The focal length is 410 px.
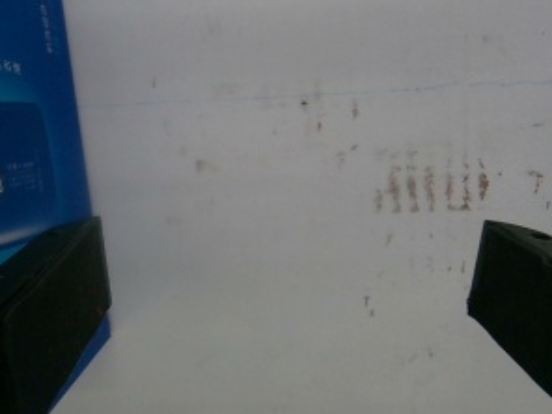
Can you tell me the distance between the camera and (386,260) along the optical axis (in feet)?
0.902

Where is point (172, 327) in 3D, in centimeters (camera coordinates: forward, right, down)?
(28.0, -7.3, 8.5)

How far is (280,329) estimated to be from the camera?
0.283 meters

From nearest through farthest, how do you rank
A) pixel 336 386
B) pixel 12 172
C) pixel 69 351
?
pixel 69 351 < pixel 12 172 < pixel 336 386

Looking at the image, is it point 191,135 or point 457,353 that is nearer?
point 191,135

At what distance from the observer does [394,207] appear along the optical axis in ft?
0.880

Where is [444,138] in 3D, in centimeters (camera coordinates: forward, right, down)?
(26.0, 10.5, -4.2)

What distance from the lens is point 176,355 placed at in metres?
0.284

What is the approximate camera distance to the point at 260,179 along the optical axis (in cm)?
26.2

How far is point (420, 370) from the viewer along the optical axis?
11.48 inches

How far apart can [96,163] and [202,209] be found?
7.6cm

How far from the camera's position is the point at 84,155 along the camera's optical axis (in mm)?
254

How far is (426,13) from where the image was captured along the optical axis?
0.246 m

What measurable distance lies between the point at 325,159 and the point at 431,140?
6.7cm

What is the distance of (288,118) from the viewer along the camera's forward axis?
25.5cm

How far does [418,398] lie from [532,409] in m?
0.080

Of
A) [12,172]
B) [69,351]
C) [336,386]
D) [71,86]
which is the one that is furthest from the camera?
[336,386]

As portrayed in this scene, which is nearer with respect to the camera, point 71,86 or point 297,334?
point 71,86

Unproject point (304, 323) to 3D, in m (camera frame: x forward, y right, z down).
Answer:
(0.282, 0.019, 0.081)

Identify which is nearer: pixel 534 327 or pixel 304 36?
pixel 534 327

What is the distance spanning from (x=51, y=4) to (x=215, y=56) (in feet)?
0.320

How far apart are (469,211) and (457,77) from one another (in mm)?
85

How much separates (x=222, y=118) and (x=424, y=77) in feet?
0.412
